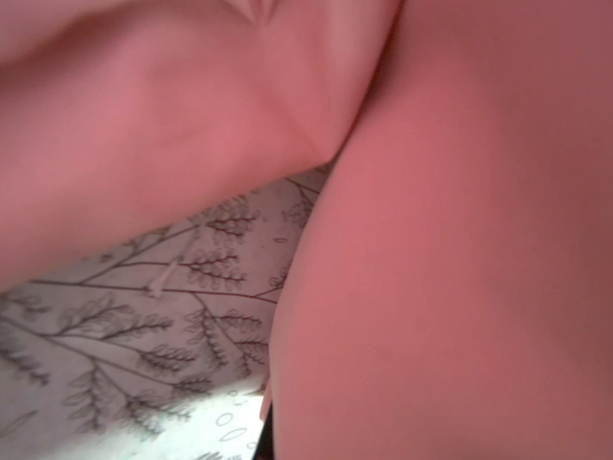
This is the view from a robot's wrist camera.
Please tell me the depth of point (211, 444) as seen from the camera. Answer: I'd estimate 3.9 in.
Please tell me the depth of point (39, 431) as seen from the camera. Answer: I'd estimate 2.5 in.
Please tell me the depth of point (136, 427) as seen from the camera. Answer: I'd estimate 3.1 in.
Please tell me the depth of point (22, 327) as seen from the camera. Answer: I'd estimate 2.2 in.
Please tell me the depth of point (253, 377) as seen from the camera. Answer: I'd estimate 3.9 in.
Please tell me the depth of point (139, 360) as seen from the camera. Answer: I'd estimate 2.9 in.
